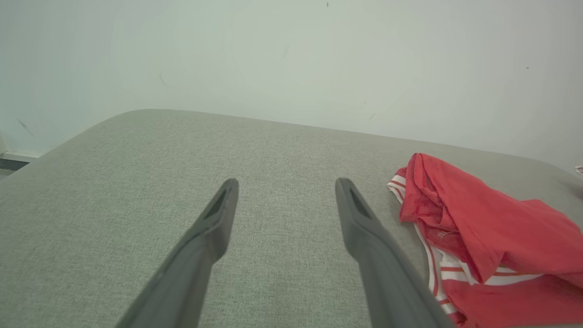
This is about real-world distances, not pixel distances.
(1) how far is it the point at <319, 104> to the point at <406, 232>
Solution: About 0.491 m
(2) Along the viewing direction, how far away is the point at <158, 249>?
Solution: About 0.205 m
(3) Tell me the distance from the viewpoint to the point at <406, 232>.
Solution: About 0.260 m
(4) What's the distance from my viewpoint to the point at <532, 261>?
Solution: About 0.185 m
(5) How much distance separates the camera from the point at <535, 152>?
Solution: About 0.771 m
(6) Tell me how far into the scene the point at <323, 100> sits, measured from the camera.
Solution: About 0.681 m
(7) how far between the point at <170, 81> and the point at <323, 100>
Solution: About 0.416 m
